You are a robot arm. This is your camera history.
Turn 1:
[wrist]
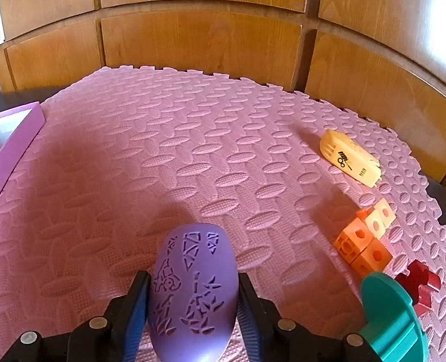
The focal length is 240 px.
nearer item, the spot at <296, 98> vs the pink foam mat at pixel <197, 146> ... pink foam mat at pixel <197, 146>
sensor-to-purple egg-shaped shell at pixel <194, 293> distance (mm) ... 89
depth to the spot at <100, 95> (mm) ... 292
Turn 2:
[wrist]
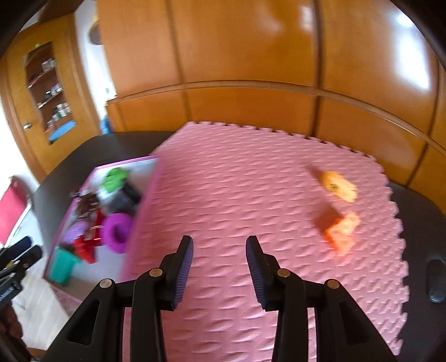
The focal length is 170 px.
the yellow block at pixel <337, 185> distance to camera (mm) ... 239
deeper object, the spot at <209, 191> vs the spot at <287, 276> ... spot at <209, 191>
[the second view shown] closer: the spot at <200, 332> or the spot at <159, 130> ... spot at <200, 332>
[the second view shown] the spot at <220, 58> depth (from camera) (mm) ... 337
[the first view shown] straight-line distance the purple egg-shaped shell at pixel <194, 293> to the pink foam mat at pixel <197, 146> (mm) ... 149
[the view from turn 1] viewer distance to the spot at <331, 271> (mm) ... 138
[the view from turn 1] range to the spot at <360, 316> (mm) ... 115
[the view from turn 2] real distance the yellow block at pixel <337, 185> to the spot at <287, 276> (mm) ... 242
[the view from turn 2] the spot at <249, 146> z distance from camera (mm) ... 376
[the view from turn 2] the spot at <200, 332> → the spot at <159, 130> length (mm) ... 655
